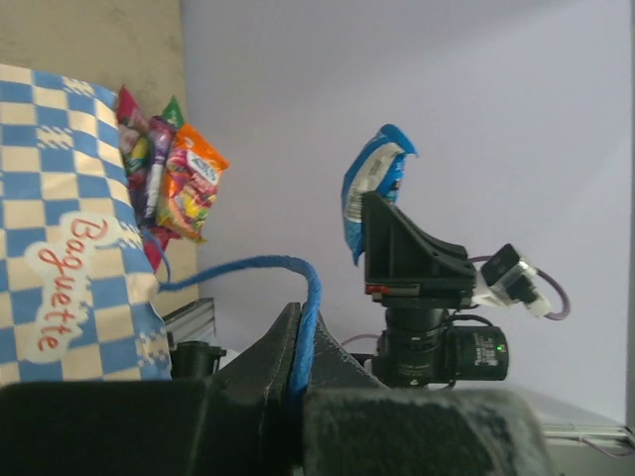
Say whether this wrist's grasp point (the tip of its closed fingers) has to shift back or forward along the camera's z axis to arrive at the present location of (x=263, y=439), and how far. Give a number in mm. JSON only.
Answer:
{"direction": "back", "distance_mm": 98}

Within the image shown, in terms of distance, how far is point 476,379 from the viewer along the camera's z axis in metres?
0.398

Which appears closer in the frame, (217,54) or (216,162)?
(216,162)

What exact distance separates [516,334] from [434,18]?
0.693 metres

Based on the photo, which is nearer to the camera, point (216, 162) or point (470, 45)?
point (216, 162)

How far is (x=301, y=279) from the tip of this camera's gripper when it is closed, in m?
0.753

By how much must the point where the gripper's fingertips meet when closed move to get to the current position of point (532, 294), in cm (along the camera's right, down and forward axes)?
(20.3, 2.4, 20.8)

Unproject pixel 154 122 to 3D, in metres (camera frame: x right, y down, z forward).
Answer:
(-0.244, -0.172, 0.555)

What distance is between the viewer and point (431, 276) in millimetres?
358

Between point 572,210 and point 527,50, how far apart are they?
1.112 feet

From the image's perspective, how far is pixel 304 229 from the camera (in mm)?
882

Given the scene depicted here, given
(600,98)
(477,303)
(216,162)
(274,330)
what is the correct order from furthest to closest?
(600,98), (216,162), (477,303), (274,330)

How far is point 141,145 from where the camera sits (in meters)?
0.574

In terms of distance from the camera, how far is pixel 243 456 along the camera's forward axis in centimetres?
4.9

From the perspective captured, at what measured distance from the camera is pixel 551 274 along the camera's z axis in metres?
0.799

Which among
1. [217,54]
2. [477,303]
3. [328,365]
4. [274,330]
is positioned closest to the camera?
[328,365]

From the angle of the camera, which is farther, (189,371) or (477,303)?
(189,371)

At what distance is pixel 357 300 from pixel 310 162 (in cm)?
33.1

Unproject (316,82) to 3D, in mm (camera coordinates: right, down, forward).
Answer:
(-14, -352, 854)

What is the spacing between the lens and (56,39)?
1.679 feet

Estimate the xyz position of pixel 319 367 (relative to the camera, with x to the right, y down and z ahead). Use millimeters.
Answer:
(-1, 27, 82)

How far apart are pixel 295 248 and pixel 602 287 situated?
0.653m

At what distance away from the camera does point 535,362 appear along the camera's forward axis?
2.685 ft

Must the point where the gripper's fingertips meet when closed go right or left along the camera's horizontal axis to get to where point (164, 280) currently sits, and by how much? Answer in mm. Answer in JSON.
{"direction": "left", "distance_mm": 300}

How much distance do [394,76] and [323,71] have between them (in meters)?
0.155

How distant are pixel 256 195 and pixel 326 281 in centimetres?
25.4

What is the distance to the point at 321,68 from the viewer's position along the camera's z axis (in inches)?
33.48
